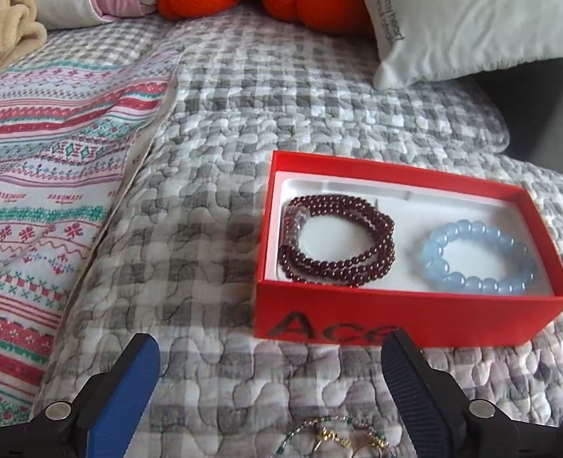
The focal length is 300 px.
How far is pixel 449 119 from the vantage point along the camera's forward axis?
0.394 meters

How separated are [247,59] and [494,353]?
0.445 m

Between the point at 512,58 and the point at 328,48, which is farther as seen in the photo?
the point at 328,48

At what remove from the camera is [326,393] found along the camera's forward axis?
0.173 meters

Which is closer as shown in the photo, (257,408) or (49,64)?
(257,408)

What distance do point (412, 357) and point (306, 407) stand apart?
9.7 centimetres

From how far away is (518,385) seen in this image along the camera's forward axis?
0.574 feet

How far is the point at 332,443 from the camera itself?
0.155 metres

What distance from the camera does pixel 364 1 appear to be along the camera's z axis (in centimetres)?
43.8

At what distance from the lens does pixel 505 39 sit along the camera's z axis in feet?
1.045

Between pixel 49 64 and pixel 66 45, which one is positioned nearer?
pixel 49 64

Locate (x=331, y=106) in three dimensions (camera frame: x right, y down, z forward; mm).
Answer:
(56, -136, 384)

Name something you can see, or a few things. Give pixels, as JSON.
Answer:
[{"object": "red box", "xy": [410, 323]}]

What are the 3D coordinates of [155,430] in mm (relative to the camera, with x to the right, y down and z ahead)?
(-62, 99, 151)

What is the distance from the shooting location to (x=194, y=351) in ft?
0.598

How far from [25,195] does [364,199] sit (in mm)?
324

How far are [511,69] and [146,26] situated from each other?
67.9cm

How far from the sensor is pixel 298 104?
383 mm
